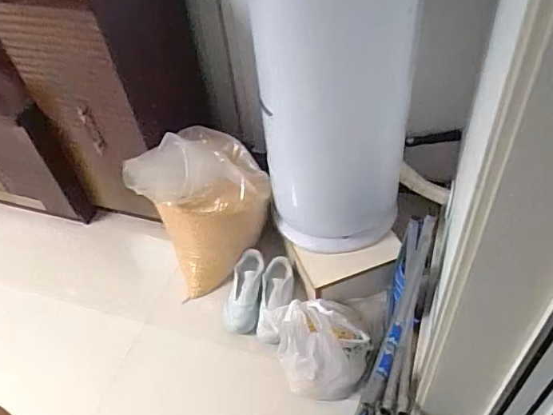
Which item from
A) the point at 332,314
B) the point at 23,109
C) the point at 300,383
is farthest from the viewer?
the point at 23,109

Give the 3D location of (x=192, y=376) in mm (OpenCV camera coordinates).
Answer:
(-247, 501, 1462)

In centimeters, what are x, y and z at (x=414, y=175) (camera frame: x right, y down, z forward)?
(41.9, -9.7, 148.0)

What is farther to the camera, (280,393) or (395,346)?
(280,393)

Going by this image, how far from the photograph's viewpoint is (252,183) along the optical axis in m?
1.407

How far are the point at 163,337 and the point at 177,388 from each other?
0.571ft

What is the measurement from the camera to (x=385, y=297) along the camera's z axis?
1.445 metres

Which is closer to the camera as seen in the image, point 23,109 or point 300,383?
point 300,383

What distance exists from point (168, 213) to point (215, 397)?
541 millimetres

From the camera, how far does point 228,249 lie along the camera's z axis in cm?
148.8

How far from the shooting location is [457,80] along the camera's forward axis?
4.516 feet

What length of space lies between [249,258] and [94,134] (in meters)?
0.604

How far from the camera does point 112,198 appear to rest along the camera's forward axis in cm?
172.6

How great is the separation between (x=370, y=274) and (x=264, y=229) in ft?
1.112

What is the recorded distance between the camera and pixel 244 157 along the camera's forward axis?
59.74 inches

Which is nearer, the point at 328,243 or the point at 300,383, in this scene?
the point at 300,383

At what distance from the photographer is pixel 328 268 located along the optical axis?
1.505 m

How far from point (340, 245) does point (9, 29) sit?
3.599 feet

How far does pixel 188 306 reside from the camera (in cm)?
156.2

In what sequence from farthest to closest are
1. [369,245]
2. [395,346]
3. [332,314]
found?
[369,245], [332,314], [395,346]

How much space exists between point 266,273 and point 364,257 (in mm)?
304

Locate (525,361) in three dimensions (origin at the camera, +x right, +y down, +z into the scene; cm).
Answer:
(37.2, 23.1, 71.8)

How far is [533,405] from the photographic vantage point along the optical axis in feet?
2.625
